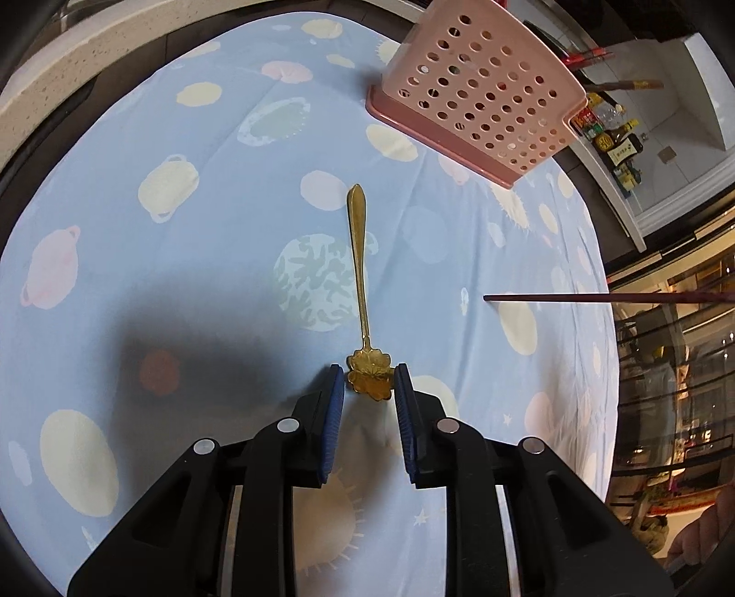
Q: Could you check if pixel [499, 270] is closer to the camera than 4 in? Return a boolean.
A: false
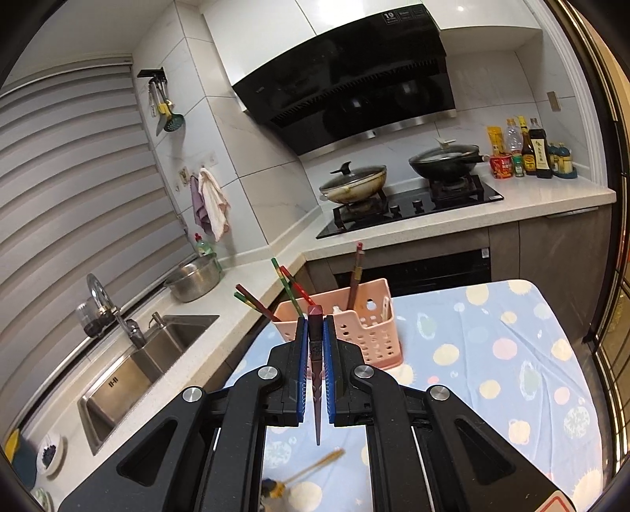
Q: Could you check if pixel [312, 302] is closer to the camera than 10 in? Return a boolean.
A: false
